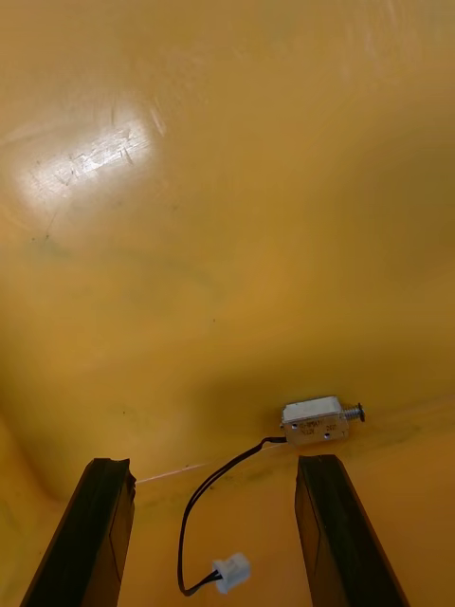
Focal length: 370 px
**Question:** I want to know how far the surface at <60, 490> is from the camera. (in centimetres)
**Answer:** About 15.7 centimetres

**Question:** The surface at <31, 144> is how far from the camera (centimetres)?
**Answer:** About 11.9 centimetres

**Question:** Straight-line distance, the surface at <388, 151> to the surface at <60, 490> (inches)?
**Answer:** About 7.1 inches

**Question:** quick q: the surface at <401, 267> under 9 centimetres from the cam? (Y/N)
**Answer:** N

